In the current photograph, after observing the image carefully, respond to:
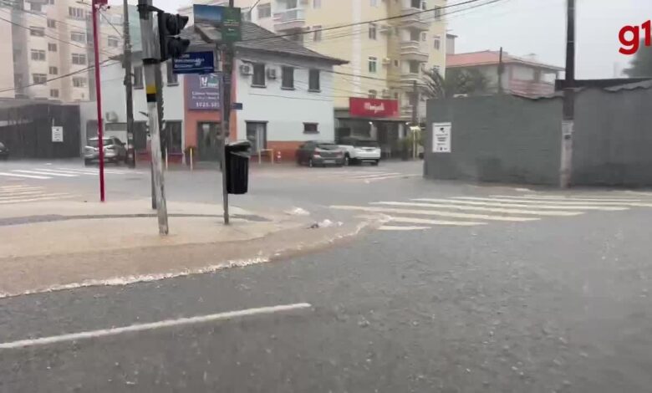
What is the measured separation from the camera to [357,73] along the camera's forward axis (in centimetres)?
5316

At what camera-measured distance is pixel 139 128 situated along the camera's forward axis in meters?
39.0

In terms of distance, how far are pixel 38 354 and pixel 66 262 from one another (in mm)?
3168

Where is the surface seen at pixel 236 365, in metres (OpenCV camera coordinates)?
(-0.61, 1.15, 4.36)

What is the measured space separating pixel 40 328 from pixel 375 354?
2.76 metres

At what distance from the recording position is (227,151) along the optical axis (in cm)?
1042

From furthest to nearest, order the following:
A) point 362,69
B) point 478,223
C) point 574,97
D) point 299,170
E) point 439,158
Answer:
point 362,69, point 299,170, point 439,158, point 574,97, point 478,223

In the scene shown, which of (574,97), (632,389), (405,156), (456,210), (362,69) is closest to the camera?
(632,389)

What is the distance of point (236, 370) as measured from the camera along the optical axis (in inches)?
168

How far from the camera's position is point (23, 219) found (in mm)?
11125

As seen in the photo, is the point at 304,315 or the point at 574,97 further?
the point at 574,97

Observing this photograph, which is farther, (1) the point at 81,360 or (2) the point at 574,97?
(2) the point at 574,97

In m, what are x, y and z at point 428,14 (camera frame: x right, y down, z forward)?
(9.42, -16.73, 59.19)

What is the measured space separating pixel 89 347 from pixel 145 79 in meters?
5.25

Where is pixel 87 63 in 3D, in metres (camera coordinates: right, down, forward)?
(-27.15, -15.07, 73.19)

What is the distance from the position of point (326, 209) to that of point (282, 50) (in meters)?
25.4

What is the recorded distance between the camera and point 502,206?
1427 centimetres

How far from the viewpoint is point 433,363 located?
174 inches

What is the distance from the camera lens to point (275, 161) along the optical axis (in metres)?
37.5

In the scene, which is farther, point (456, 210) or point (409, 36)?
point (409, 36)

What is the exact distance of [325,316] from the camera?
18.3ft

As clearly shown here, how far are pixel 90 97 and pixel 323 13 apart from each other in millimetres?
29774

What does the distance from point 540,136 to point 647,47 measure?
22.5ft
